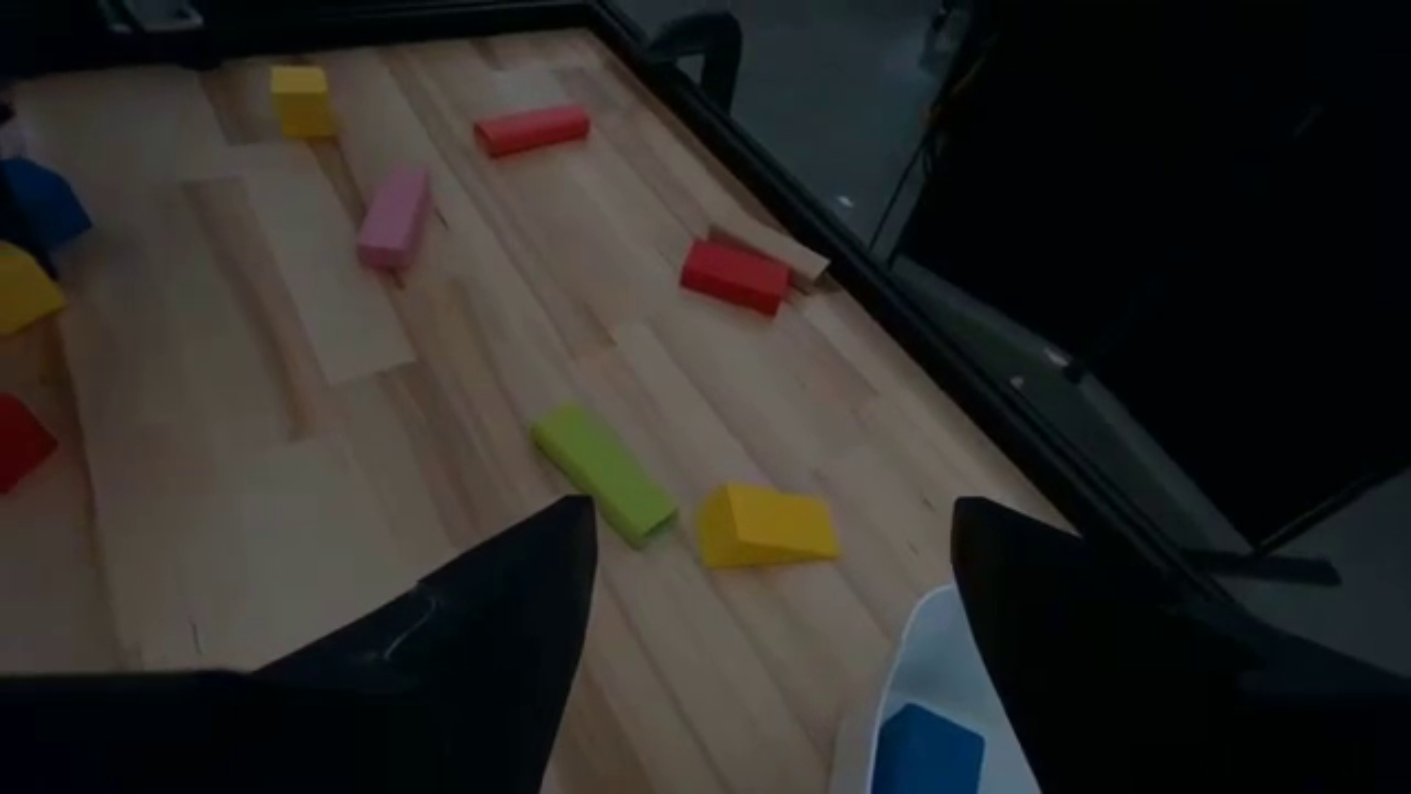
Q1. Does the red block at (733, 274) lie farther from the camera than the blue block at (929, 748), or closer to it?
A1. farther

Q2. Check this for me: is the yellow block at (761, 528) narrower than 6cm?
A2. yes

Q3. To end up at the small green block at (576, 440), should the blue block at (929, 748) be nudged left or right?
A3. left

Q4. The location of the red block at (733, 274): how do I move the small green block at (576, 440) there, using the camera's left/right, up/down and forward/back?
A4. right by 7cm, up by 9cm, forward by 9cm

